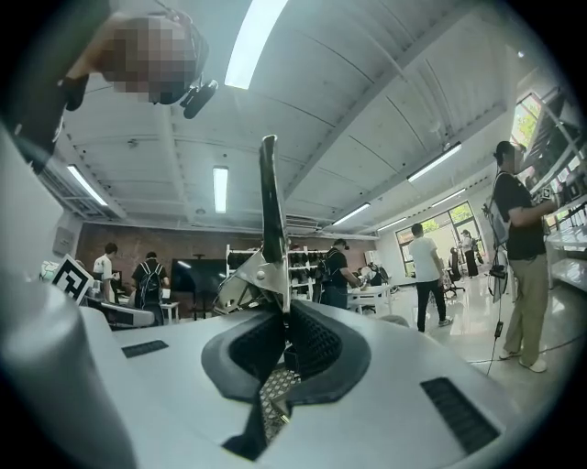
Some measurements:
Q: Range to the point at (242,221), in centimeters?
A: Somewhere near 381.8 cm.
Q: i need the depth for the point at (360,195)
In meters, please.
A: 3.182 m, roughly.
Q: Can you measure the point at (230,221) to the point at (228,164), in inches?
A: They're about 80.0 in apart.
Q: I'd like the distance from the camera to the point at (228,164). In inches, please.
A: It's roughly 75.5 in from the lens.
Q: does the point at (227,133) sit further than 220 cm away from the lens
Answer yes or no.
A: no
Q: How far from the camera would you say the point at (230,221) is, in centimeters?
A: I'd estimate 366.5 cm.
